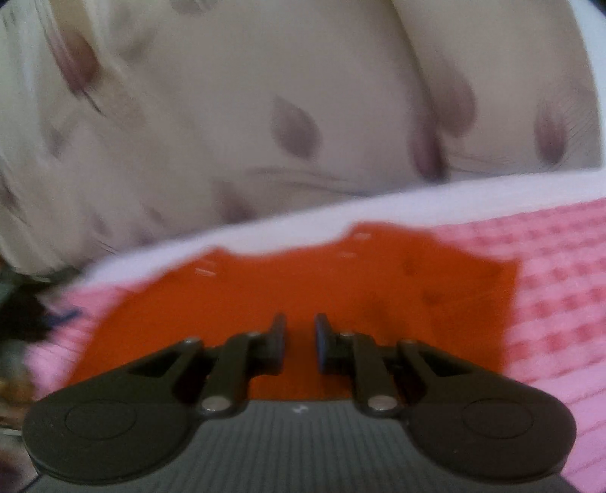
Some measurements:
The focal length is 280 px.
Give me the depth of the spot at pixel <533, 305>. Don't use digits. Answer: thirteen centimetres
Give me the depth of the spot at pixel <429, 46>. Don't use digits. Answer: eighteen centimetres
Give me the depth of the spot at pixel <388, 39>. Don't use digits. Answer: twenty-one centimetres
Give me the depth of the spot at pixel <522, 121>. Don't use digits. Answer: twenty centimetres
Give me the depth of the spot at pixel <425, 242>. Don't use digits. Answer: twenty centimetres
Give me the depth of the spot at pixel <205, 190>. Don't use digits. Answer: thirty-nine centimetres
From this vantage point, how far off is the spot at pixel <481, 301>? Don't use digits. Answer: fourteen centimetres
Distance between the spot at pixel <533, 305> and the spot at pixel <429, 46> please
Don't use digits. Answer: twenty-two centimetres
